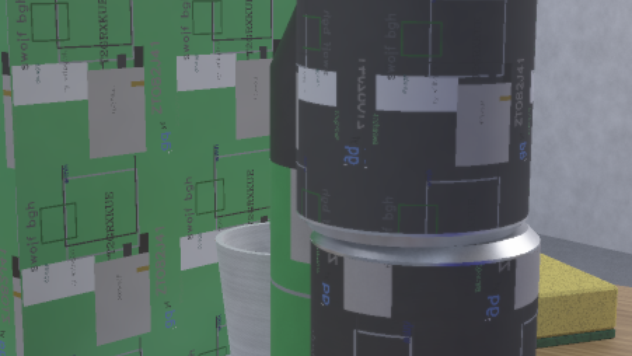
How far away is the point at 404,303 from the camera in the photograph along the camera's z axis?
0.37m

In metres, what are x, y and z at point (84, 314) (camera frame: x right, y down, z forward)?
(-0.118, 0.070, 0.648)

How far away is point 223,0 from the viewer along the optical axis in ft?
2.26

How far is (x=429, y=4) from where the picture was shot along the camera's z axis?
13.72 inches

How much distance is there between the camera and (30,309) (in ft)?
2.05

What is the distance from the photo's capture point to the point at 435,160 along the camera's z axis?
14.03 inches

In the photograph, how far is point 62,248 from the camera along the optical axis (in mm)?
633

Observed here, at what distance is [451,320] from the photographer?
36.6 cm

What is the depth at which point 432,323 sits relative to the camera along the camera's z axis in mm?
366

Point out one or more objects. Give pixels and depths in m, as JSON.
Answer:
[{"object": "can", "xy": [415, 55], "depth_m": 0.351}]

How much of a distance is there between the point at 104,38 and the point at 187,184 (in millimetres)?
95

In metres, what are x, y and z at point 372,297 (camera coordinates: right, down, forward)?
(0.017, 0.036, 0.370)
